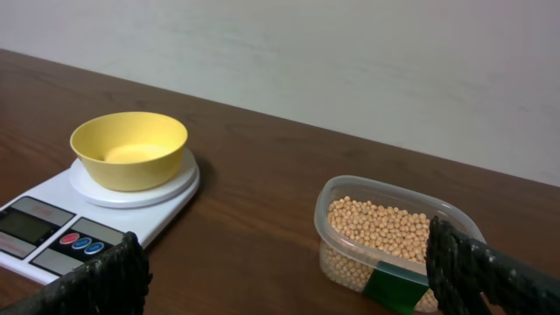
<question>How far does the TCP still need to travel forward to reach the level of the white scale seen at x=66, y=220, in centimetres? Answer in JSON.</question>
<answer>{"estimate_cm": 15.6}</answer>
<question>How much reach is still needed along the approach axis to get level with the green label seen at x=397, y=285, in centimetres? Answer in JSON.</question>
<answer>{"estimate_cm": 9.8}</answer>
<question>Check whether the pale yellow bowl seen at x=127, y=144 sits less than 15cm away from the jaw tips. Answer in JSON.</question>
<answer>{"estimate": false}</answer>
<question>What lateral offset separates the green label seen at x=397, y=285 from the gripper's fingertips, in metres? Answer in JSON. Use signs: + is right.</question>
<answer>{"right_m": 0.100}</answer>
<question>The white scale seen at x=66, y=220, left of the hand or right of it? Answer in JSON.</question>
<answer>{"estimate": "left"}</answer>
